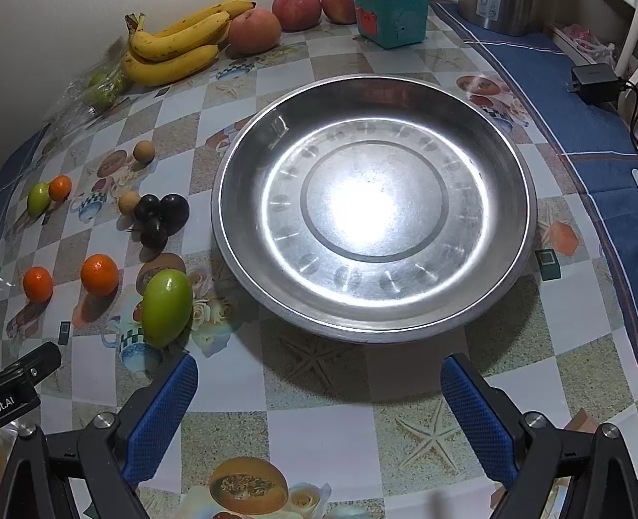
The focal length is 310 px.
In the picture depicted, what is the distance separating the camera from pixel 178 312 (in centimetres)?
19.1

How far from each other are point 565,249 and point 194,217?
1.020 feet

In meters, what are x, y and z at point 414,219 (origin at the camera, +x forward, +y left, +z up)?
(0.218, -0.070, 0.030)

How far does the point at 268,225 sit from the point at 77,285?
21.8 centimetres

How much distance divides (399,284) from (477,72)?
0.932ft

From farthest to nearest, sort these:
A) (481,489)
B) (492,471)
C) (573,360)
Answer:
(573,360) > (481,489) > (492,471)

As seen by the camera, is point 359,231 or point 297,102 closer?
point 359,231

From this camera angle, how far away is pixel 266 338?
7.82 inches

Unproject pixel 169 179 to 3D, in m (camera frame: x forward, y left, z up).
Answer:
(0.276, 0.149, 0.081)

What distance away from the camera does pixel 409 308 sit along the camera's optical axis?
0.620 ft

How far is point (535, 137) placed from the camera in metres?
0.233

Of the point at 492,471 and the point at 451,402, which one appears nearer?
the point at 492,471

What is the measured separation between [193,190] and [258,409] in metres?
0.197

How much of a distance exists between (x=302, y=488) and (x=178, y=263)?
19.1cm

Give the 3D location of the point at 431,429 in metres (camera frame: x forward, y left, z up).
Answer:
(0.156, -0.068, -0.101)

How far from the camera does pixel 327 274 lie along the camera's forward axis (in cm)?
21.0

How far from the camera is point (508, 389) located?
0.517 ft

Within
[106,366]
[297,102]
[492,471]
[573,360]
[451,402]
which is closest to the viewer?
[492,471]

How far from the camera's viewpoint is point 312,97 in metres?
0.253

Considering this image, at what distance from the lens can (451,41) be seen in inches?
12.48

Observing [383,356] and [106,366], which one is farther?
[106,366]

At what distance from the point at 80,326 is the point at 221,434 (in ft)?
0.586

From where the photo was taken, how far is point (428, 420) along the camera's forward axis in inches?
6.26
